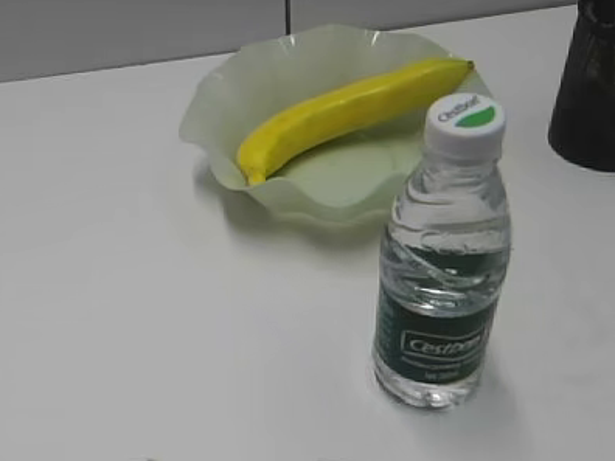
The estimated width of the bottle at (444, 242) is 5.5 cm.
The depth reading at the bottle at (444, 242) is 33.0 cm.
